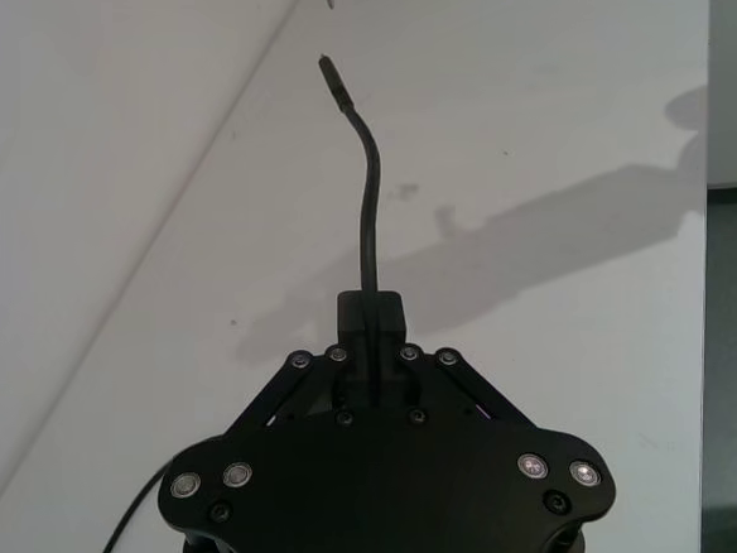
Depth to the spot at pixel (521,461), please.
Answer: Roughly 10.9 centimetres.
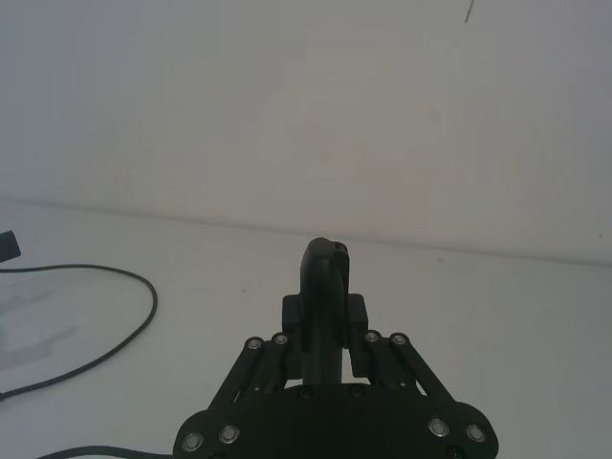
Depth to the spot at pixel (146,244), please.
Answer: Roughly 58.8 centimetres.
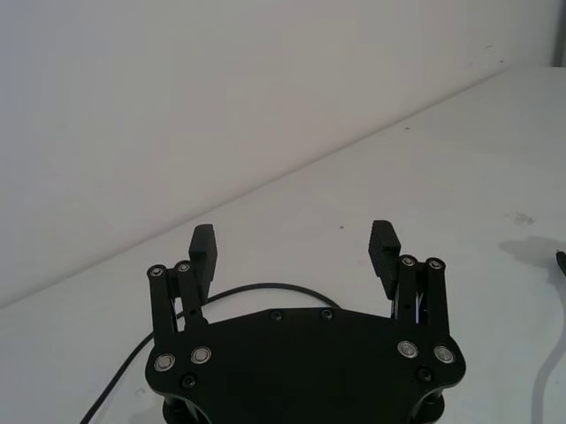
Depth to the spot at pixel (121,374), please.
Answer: Roughly 35.2 centimetres.
